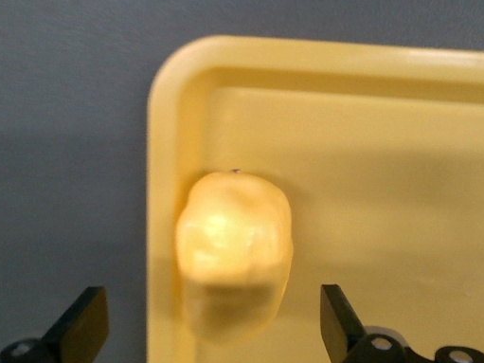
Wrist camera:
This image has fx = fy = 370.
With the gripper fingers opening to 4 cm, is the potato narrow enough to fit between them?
no

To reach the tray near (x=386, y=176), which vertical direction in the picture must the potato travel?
up

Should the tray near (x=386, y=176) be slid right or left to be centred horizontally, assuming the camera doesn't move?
left

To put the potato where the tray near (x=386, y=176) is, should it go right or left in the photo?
right

